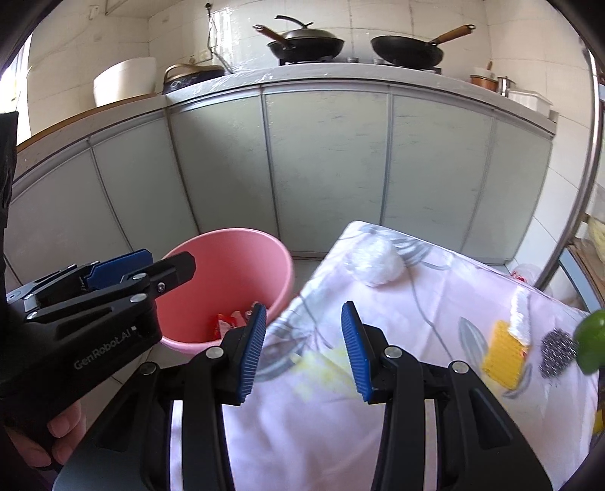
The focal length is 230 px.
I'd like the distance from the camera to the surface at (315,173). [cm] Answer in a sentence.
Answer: Relative to the camera, the surface at (315,173) sits at a depth of 75.2 centimetres.
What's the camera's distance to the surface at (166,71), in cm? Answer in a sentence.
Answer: The z-distance from the camera to the surface at (166,71) is 60.1 centimetres.
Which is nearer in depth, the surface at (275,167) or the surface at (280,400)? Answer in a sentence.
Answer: Weighing the surface at (275,167) against the surface at (280,400) for camera distance, the nearer is the surface at (280,400).
